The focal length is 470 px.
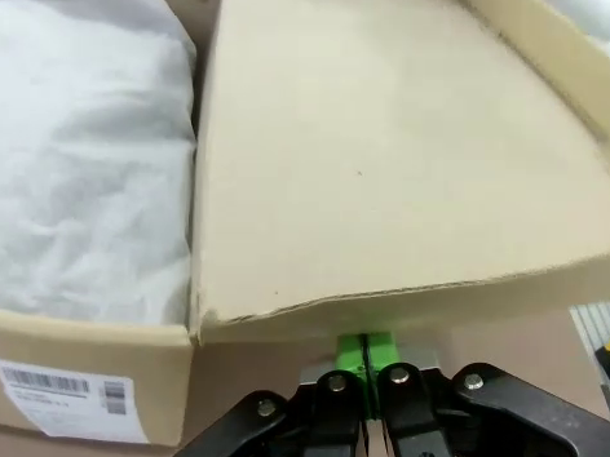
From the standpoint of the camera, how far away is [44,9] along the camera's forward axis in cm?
26.3

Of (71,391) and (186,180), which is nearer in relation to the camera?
(71,391)

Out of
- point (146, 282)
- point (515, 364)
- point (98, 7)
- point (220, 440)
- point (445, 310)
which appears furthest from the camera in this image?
point (515, 364)

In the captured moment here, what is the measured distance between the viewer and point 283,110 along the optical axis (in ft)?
0.740

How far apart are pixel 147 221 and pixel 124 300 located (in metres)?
0.048

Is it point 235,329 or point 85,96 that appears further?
point 85,96

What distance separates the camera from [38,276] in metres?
0.173

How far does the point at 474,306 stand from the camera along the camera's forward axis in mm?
128

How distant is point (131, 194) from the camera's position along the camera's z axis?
223 millimetres

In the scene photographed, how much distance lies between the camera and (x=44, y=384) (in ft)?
0.501

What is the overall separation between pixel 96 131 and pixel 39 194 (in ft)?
0.182

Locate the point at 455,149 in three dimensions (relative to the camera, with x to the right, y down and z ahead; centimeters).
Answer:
(7.3, -3.9, 21.7)

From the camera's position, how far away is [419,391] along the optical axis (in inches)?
4.08

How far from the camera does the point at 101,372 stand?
149 mm

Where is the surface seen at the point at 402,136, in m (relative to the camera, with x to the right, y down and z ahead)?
(0.048, -0.045, 0.221)

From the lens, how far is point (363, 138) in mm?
218

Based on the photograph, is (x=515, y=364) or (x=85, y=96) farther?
(x=515, y=364)

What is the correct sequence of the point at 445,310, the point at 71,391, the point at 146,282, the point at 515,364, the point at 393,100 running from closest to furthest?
the point at 445,310 → the point at 71,391 → the point at 146,282 → the point at 393,100 → the point at 515,364

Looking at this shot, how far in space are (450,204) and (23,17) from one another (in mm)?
288

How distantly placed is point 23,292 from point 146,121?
13.0 cm

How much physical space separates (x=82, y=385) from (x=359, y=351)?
0.345 feet

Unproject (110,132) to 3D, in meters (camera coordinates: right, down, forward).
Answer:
(-0.108, -0.053, 0.240)

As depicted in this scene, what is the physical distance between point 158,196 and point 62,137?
6.1cm
